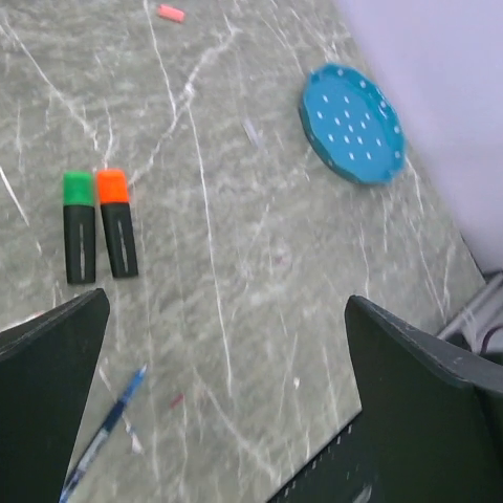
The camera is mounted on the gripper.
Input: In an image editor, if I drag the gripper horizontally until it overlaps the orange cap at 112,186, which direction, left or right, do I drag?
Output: Left.
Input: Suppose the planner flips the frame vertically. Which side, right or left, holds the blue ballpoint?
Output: Left.
